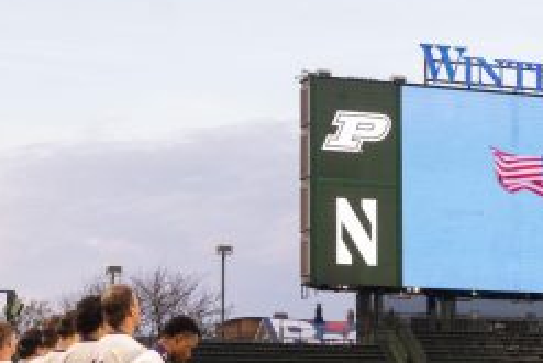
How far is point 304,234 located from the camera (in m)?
52.5

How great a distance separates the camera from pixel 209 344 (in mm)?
56716

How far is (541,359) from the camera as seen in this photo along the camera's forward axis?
58.4 meters

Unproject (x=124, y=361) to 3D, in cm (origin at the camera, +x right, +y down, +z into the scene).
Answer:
(-104, 127, 1096)

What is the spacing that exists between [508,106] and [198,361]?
14.2 metres

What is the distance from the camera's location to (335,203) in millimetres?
52289

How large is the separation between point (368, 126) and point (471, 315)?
438 inches

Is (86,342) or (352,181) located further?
(352,181)

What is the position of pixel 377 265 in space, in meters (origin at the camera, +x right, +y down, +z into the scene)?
(3.58, 2.83, 52.71)

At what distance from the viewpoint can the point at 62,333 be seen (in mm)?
12078

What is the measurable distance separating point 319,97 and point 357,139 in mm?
1895

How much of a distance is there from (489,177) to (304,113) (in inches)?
269

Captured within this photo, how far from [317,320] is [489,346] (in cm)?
1138

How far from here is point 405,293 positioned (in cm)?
5448

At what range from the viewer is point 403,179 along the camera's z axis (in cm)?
5307

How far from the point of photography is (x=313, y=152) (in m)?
52.3

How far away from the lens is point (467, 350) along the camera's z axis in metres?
58.2

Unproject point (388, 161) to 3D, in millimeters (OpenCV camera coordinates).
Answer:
(3961, -670, 52990)

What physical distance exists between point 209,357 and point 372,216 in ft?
27.3
